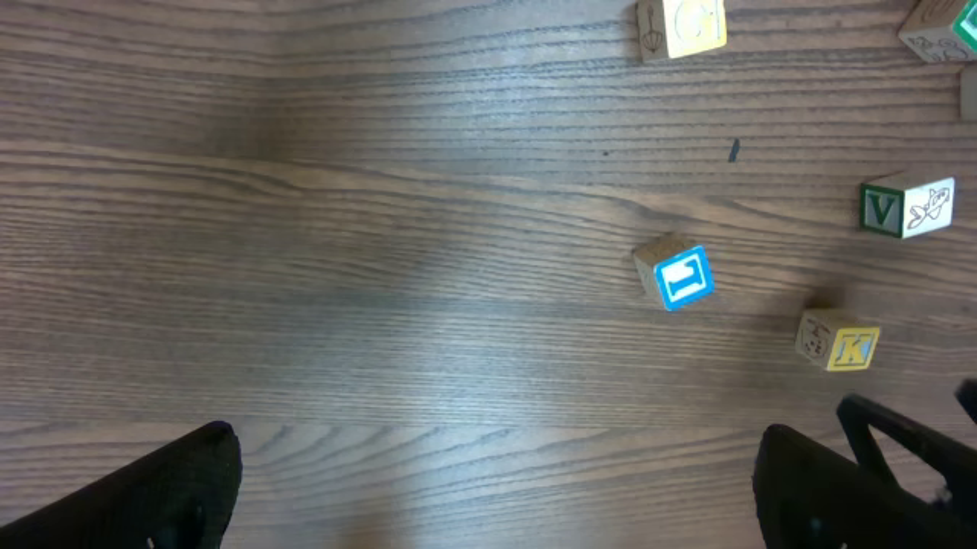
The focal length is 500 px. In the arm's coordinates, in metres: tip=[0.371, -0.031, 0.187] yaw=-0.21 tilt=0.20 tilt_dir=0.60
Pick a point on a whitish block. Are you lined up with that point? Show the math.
Whitish block: at (907, 199)
Spot straight below the gripper: (441, 228)
Offset right in the image ≈ 0.262 m
Offset up in the image ≈ 0.020 m
Image right, in the arm's axes = (cos(yaw), sin(yaw)) = (cos(-0.21), sin(-0.21)) = (0.978, -0.208)
Image up, in the arm's axes = (-sin(yaw), cos(yaw)) = (0.208, 0.978)
Move = offset right × image right + offset up × image up = 0.262 × (0.978, -0.208) + 0.020 × (0.208, 0.978) = (0.260, -0.035) m
Goal = tip + move = (0.371, -0.031) + (0.260, -0.035) = (0.631, -0.066) m
Length of the move = √(0.260² + (-0.035)²) = 0.262 m
Lined up (within 0.02 m)? 0.262 ≥ 0.02, so no
